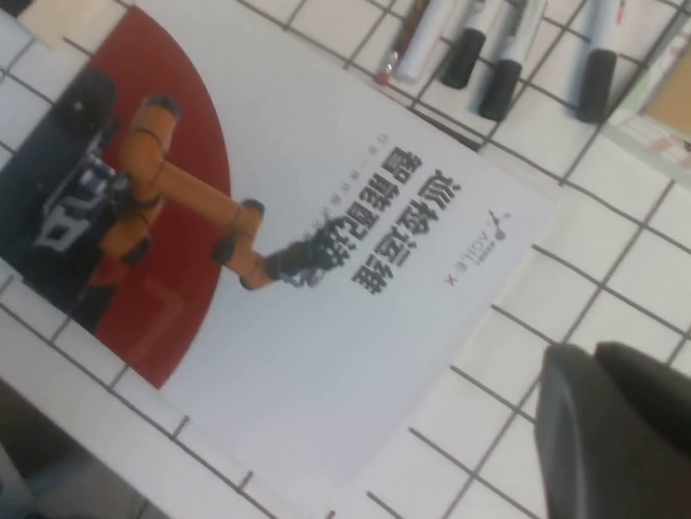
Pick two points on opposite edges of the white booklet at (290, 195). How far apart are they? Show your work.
Actual span ≈ 21.3 cm
Edges: (165, 395), (362, 83)
Span in the image = sqrt((362 - 165)^2 + (395 - 83)^2) = 369 px
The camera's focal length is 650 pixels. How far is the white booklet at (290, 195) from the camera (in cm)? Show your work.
Distance from the camera = focal length * actual span / span in the image = 650 * 21.3 / 369 = 37.5 cm
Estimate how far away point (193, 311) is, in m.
0.375
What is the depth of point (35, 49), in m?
0.428
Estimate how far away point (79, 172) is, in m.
0.402
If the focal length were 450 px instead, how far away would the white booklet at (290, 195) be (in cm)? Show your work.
Distance from the camera = focal length * actual span / span in the image = 450 * 21.3 / 369 = 26.0 cm
